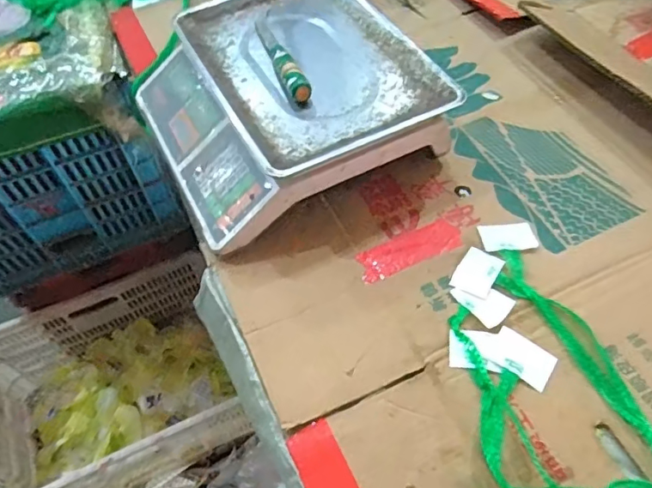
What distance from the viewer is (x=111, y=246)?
1103 mm

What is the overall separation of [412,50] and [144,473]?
1047 millimetres

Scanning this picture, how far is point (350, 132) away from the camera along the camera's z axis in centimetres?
55.5

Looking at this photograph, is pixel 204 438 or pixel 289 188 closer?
pixel 289 188

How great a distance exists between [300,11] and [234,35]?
0.10 m

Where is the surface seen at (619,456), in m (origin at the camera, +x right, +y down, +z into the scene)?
(0.258, 0.187, 0.446)

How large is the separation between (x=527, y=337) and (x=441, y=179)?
22.1 cm

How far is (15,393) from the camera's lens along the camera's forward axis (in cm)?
124.7

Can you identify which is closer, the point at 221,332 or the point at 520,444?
the point at 520,444

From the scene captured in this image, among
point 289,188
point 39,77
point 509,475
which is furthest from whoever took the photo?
point 39,77

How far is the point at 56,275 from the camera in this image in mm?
1081

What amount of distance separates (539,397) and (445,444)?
101 mm

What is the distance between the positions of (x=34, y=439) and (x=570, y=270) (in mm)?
1301

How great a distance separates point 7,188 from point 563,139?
2.888 feet

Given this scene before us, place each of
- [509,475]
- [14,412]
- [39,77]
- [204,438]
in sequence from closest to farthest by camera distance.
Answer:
[509,475] < [39,77] < [204,438] < [14,412]

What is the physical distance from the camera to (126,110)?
84.2 centimetres

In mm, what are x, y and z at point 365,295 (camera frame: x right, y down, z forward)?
(42, 55, 541)

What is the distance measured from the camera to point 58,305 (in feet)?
3.82

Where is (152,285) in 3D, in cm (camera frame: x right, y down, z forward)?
(-42.2, 10.0, 124.4)

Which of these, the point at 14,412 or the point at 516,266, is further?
the point at 14,412

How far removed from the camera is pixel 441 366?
1.615ft

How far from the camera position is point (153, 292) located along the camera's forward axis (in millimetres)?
1261

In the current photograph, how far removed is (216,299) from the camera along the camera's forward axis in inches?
21.60
